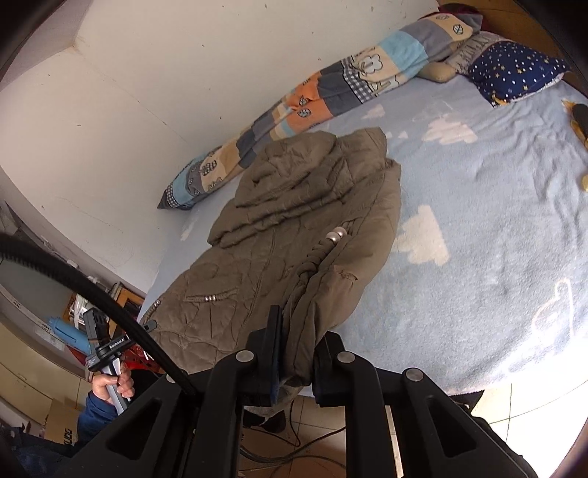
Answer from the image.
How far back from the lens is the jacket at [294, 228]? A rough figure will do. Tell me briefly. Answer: The camera is 40 centimeters from the jacket at [294, 228].
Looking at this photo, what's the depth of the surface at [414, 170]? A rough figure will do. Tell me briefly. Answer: The camera is 33 centimeters from the surface at [414, 170].
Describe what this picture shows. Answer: A gripper is at the edge of a bed where a brown padded jacket lies on a pale blue cover, with a patchwork bolster along the wall and a person's hand holding another device at the left.
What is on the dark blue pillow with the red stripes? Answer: It has light spots, not red stripes.
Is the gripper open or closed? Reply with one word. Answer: Closed
